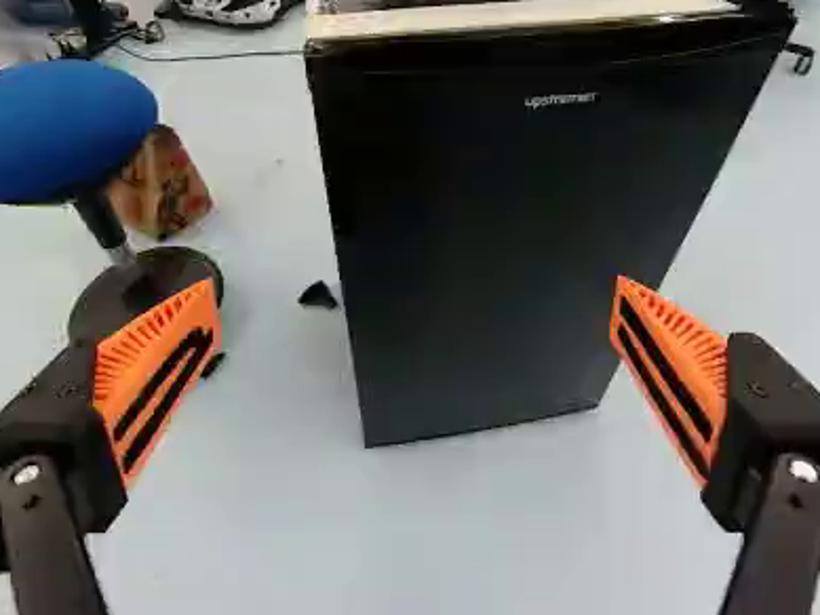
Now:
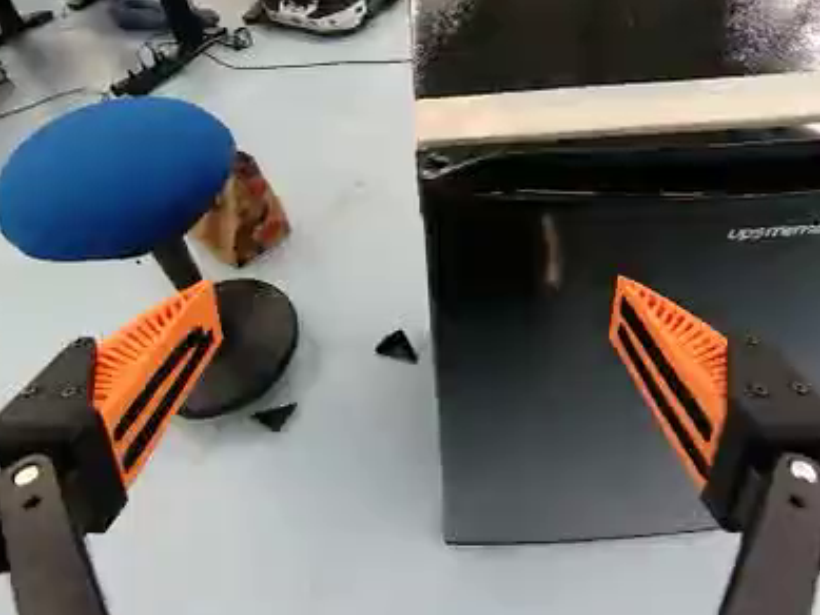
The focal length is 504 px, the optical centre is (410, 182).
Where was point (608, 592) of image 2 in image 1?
[503, 468]
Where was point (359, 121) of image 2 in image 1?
[276, 105]
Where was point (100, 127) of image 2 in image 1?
[28, 80]
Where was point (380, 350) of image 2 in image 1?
[302, 300]
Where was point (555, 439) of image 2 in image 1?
[440, 310]
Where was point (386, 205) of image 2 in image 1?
[305, 178]
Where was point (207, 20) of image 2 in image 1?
[116, 13]
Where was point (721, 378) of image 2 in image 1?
on the gripper
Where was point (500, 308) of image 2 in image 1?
[378, 176]
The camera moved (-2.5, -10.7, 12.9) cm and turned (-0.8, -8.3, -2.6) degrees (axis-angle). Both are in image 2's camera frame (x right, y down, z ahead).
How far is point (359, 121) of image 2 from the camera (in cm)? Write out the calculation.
Same point in image 1: (276, 105)
Lens distortion: small
Corrected for the turn = (276, 105) rotated by (0.8, 8.3, 2.6) degrees = (355, 96)
Disparity in y = 96 − 121 = -25 px
Pixels from centre = 96 − 182 = -86 px
Depth = (focal length × move down − pixels from centre × move ahead) / disparity = (504 × (-10.7) − (-86) × 12.9) / (-25) = (-5392.8 − (-1109.4)) / (-25) = -4283.4 / (-25) = 171.3 cm
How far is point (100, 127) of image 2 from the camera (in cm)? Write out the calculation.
Same point in image 1: (28, 80)
Lens distortion: small
Corrected for the turn = (28, 80) rotated by (0.8, 8.3, 2.6) degrees = (136, 68)
Disparity in y = 68 − 127 = -59 px
Pixels from centre = 68 − 182 = -114 px
Depth = (focal length × move down − pixels from centre × move ahead) / disparity = (504 × (-10.7) − (-114) × 12.9) / (-59) = (-5392.8 − (-1470.6)) / (-59) = -3922.2 / (-59) = 66.5 cm
